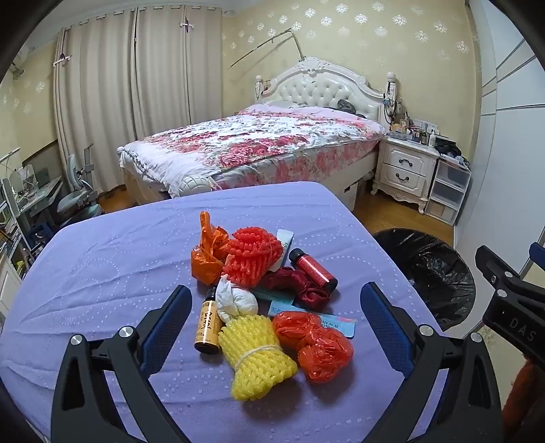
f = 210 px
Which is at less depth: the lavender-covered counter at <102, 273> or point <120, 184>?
The lavender-covered counter at <102, 273>
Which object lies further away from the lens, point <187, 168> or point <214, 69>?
Point <214, 69>
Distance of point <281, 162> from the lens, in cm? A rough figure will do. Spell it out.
Seventy-seven centimetres
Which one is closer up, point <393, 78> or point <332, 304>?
Point <332, 304>
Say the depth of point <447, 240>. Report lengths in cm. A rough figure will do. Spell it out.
One hundred twenty centimetres
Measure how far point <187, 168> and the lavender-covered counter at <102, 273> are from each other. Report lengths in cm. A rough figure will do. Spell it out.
Forty-two centimetres
